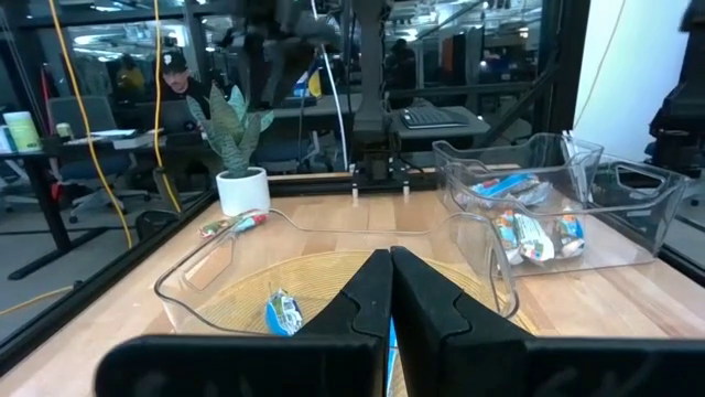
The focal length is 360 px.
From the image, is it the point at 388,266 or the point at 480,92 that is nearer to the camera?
the point at 388,266

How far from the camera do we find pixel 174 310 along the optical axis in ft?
1.35

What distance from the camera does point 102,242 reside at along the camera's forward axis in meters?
2.81

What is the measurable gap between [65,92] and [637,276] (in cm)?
419.5

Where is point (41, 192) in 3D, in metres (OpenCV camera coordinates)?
(-2.354, -0.070, 2.643)

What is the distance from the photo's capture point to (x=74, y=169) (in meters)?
3.05

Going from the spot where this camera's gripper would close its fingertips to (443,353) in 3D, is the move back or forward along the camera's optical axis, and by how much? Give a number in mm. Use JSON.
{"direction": "back", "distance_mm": 51}

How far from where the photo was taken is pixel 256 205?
2.273ft

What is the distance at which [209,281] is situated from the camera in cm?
47.0

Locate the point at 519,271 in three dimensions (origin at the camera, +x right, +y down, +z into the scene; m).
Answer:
(0.202, 0.086, 0.439)

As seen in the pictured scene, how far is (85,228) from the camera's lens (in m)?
3.12

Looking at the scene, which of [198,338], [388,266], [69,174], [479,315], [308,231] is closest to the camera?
[198,338]

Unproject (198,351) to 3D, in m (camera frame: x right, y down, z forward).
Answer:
(-0.016, 0.015, 0.036)

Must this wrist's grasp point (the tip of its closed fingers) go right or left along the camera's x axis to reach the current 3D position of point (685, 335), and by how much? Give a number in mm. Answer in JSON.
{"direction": "right", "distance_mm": 294}

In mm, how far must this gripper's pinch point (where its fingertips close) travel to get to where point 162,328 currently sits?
373

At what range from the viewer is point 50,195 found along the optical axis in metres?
2.69

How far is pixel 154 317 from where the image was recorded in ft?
1.33

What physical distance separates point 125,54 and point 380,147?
3548 mm

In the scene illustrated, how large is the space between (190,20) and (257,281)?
3063 mm

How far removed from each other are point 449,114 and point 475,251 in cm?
88.0

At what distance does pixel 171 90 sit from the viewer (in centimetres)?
240.6

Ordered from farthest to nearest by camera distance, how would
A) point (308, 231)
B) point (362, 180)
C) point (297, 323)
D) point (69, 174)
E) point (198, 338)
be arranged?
point (69, 174), point (362, 180), point (308, 231), point (297, 323), point (198, 338)

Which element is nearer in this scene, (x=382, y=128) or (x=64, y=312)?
(x=64, y=312)

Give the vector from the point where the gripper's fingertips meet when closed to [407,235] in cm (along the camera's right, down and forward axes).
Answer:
(7.1, 3.4, 45.6)

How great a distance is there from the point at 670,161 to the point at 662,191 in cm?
40.4

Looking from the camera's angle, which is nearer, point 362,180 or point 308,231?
point 308,231

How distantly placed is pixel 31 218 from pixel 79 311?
4.11 metres
